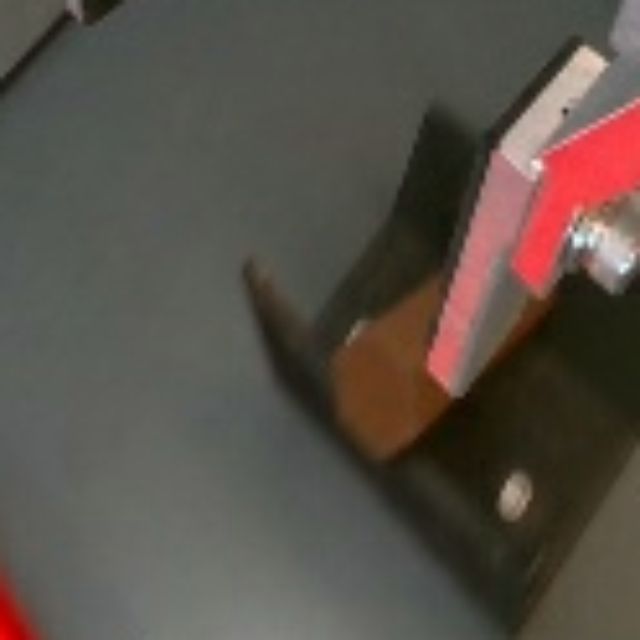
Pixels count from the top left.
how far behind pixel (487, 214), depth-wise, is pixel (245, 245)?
~26.4 centimetres

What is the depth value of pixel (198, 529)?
~33.0 centimetres

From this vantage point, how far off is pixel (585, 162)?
~10.1 centimetres

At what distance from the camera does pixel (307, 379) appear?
~29.9 centimetres

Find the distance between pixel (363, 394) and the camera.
~26.1 centimetres

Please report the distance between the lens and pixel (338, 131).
~39.0 centimetres

